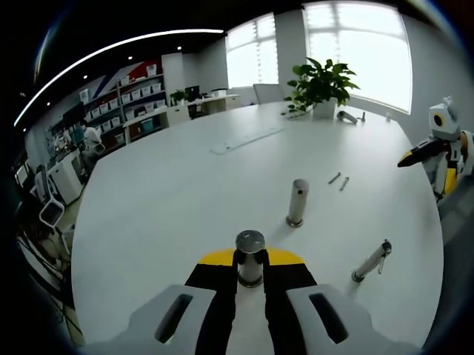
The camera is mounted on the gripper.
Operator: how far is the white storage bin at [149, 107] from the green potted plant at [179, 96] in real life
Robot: about 78.6 inches
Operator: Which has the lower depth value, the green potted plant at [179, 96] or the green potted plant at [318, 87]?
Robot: the green potted plant at [318, 87]
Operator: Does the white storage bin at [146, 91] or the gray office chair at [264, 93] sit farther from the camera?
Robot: the white storage bin
